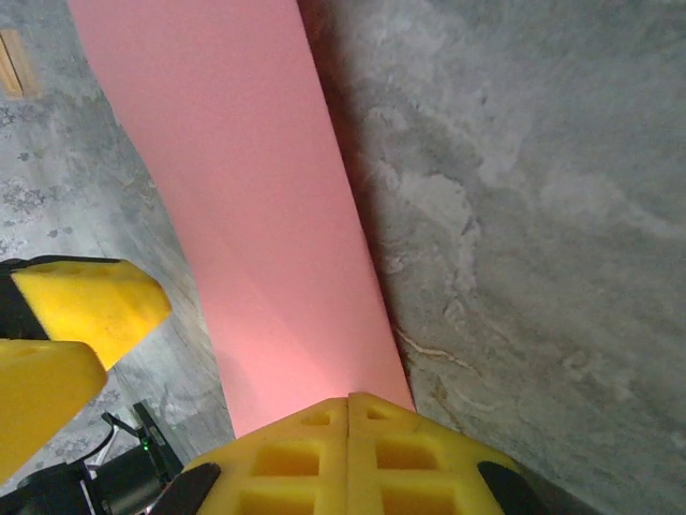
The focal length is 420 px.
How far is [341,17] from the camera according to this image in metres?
0.062

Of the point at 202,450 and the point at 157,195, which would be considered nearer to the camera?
the point at 157,195

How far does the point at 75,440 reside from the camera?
68.4 centimetres

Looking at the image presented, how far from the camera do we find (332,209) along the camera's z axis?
0.076 m

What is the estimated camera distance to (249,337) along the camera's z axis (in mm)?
130

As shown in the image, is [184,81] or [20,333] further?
[20,333]

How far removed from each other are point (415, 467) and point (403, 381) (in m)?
0.015

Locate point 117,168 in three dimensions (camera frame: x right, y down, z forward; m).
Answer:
(-0.114, -0.045, 0.209)

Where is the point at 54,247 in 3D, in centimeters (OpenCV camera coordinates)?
(-44.2, -1.6, 63.2)

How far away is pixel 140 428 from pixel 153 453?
0.051 m

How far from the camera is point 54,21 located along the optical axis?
0.214 m

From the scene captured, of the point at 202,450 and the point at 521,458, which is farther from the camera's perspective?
the point at 202,450

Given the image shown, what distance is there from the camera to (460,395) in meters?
0.068

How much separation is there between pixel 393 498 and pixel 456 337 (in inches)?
0.97

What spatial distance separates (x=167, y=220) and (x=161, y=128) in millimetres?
46

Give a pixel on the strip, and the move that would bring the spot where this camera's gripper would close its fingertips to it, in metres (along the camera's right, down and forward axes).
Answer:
[247, 216], offset (-0.025, -0.046, 0.011)

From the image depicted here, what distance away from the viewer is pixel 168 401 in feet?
1.088

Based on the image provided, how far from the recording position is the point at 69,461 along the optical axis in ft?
2.232
